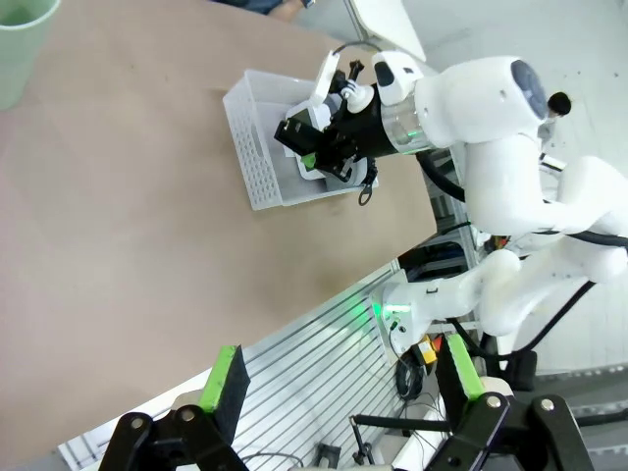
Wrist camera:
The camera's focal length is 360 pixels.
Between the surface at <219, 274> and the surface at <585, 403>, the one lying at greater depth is the surface at <585, 403>.
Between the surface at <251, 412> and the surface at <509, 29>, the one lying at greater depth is the surface at <509, 29>.
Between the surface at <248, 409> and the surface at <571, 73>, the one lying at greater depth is the surface at <571, 73>.
